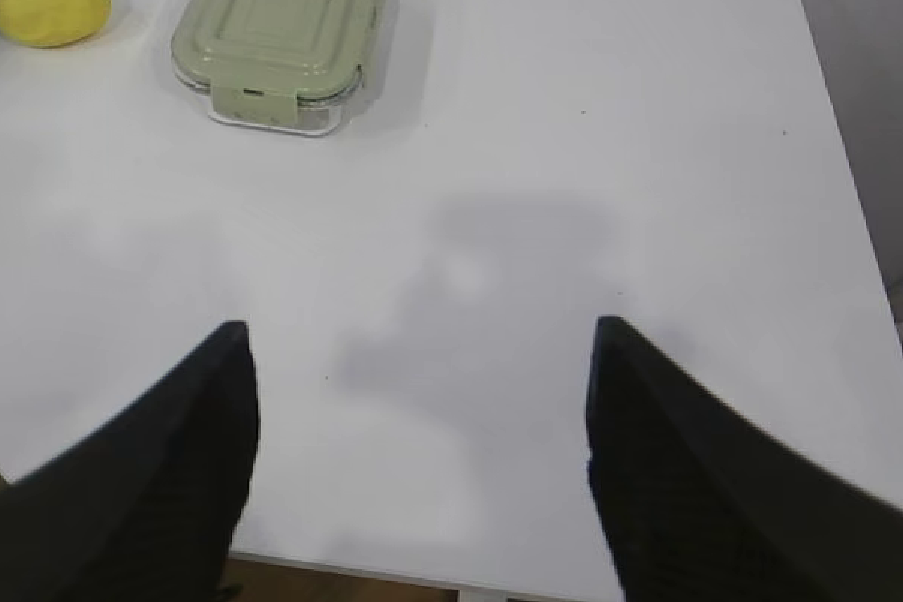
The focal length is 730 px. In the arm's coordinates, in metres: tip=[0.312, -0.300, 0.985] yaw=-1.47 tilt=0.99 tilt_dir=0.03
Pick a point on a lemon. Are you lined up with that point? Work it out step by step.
Lemon: pixel (56, 3)
Where the gripper would land, going straight down: (354, 562)
Gap right in the picture ~ -0.185 m
Gap up in the picture ~ 0.298 m
Picture right, in the arm's axes = (cos(yaw), sin(yaw)) = (cos(-1.47), sin(-1.47)) = (0.101, -0.995)
Picture up, in the arm's axes = (-sin(yaw), cos(yaw)) = (0.995, 0.101)
Move = gap right * picture right + gap up * picture up = -0.185 * (0.101, -0.995) + 0.298 * (0.995, 0.101) = (0.278, 0.214) m
New position = tip + move = (0.312, -0.300) + (0.278, 0.214) = (0.590, -0.086) m
Length of the move = sqrt(0.278**2 + 0.214**2) = 0.351 m
Lined up (within 0.02 m)? 0.351 >= 0.02, so no
